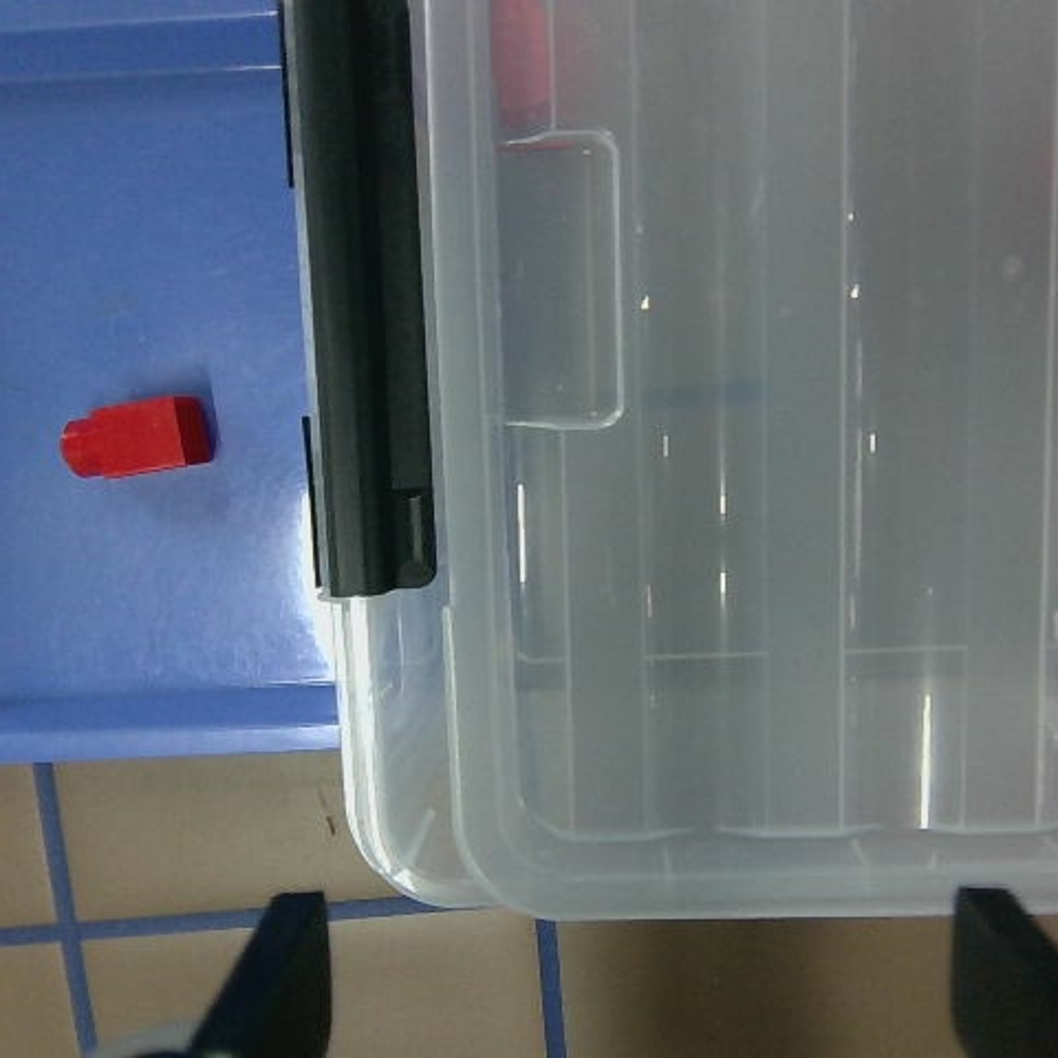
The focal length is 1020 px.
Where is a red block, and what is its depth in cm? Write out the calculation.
Position in the image: (162, 430)
Opposite edges: (128, 405), (140, 472)
Apparent size = sqrt((140 - 128)^2 + (472 - 405)^2) = 68 px
Physical size ≈ 3.0 cm
Depth = focal length * physical size / apparent size = 1020 * 3.0 / 68 = 45.0 cm
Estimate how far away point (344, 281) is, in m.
0.300
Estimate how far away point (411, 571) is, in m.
0.317
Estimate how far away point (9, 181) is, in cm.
46.1
